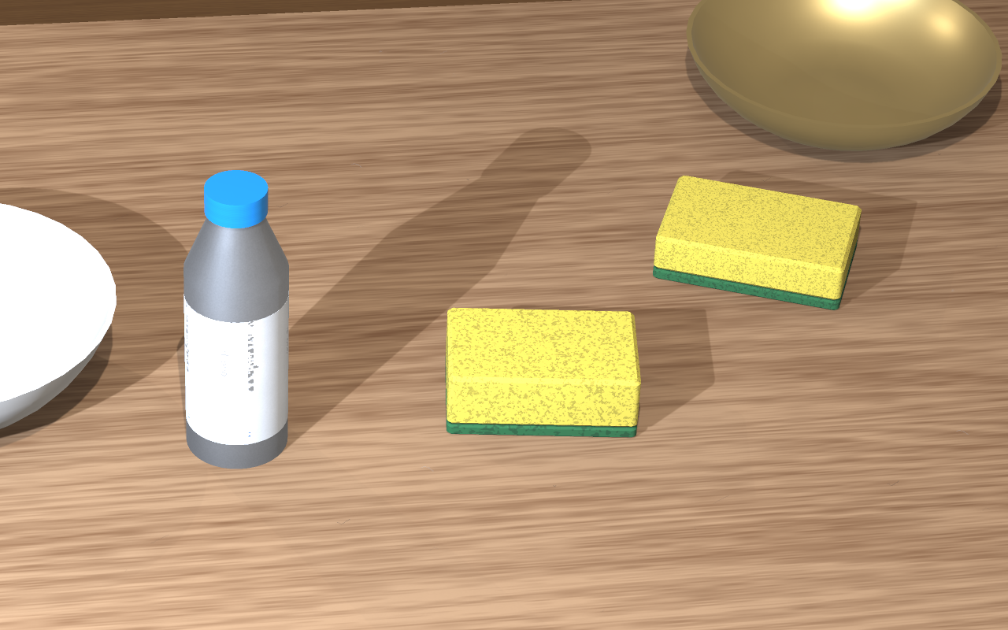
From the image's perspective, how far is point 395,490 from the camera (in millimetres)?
1534

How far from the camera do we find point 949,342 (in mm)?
1656

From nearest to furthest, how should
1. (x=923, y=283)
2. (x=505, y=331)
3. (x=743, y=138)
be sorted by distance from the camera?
(x=505, y=331)
(x=923, y=283)
(x=743, y=138)

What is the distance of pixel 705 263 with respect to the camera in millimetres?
1676

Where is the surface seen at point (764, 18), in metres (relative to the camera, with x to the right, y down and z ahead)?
(0.156, -0.177, 1.878)

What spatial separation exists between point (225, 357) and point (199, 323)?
0.068 ft

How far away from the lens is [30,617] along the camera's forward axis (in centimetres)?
144.6

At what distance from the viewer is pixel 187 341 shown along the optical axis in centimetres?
151.4

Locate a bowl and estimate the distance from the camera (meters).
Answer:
(846, 67), 1.870 meters

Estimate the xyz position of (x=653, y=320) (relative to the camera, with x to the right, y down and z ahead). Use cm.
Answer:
(7.9, 0.3, 165.9)

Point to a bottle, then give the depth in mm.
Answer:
[236, 328], 1492 mm

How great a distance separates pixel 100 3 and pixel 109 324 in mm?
1592

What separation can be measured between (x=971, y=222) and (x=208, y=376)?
47.4cm

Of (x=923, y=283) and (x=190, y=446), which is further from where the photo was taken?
(x=923, y=283)

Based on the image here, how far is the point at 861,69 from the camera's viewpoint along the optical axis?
73.58 inches

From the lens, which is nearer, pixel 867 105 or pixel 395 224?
pixel 395 224

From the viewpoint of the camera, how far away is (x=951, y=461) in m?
1.573

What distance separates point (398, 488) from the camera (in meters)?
1.535

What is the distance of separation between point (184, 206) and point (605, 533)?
13.75 inches
